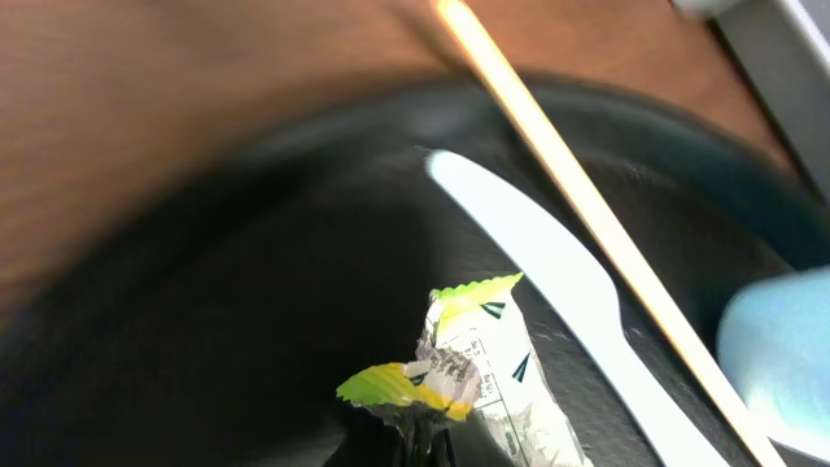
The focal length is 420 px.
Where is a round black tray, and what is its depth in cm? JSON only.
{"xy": [179, 356], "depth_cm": 10.9}
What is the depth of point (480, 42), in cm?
12.0
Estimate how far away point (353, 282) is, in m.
0.12
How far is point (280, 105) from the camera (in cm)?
13.4
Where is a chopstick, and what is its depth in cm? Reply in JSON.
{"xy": [494, 70], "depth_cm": 12.1}
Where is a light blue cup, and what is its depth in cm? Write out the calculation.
Position in the image: (773, 332)
Opposite edges: (773, 279), (773, 439)
Apparent span = 439 − 279 = 160 px
Real span ≈ 5.3 cm
Distance from the camera = focal length × real span / apparent span = 420 × 5.3 / 160 = 13.9 cm
